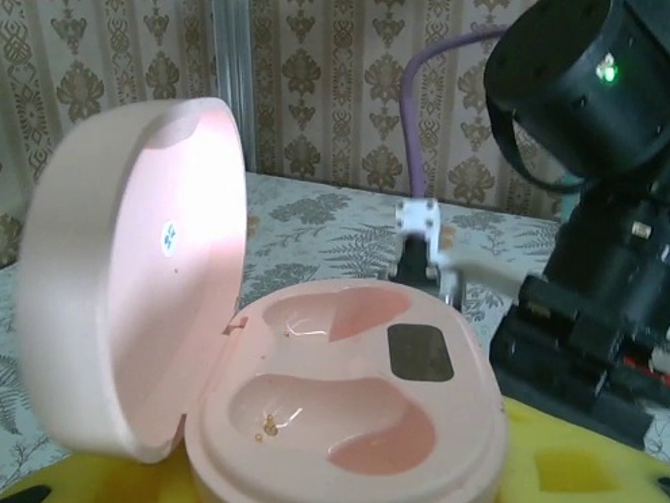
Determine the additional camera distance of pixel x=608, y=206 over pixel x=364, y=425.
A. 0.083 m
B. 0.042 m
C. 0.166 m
C.
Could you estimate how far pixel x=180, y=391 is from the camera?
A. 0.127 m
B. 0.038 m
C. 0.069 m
C.
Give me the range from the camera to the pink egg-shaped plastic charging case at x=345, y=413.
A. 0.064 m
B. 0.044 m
A.
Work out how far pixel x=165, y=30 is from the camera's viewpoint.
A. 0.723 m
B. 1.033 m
A.
